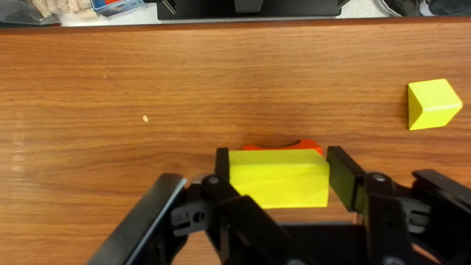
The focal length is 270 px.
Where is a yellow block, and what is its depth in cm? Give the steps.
Location: (435, 104)
Edge pixels: (431, 80), (437, 126)
Size in pixels = sqrt((437 - 431)^2 + (126 - 80)^2) = 46 px
Physical size: about 3.8 cm
Distance = focal length * physical size / size in pixels = 270 * 3.8 / 46 = 22.3 cm
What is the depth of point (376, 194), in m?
0.105
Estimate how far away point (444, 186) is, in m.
0.114
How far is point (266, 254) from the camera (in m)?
0.074
